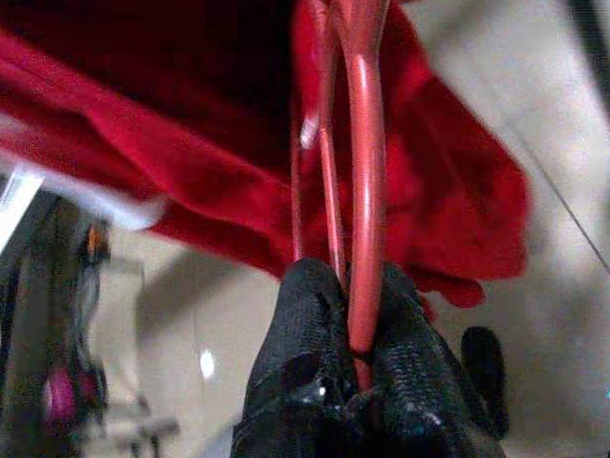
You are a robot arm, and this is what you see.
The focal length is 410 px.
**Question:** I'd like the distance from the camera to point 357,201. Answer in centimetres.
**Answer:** around 6.2 centimetres

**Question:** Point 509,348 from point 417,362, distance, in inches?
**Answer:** around 29.8 inches

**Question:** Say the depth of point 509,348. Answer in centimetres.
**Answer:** around 70.9 centimetres

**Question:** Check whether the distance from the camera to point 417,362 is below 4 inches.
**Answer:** yep

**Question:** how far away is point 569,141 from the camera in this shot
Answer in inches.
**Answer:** around 28.0 inches

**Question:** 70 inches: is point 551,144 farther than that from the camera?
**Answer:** nope

